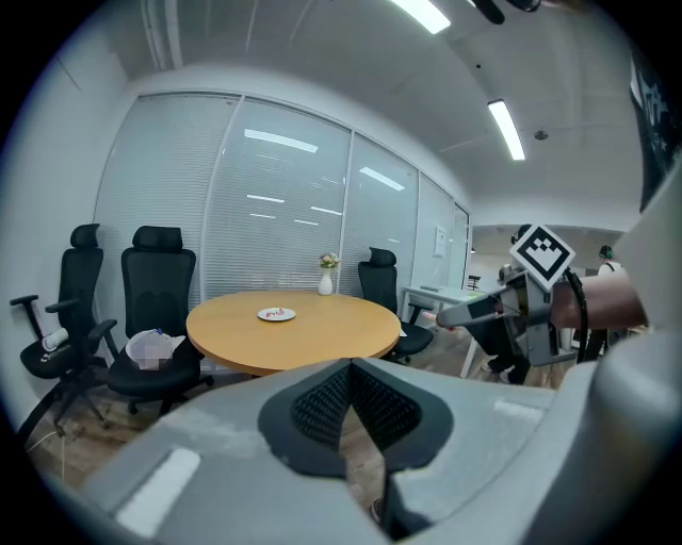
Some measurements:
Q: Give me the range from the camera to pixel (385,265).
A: approximately 146.2 centimeters
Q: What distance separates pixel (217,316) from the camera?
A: approximately 51.2 centimeters
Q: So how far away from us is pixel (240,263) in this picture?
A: approximately 104.1 centimeters
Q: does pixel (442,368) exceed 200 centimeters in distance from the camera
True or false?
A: false
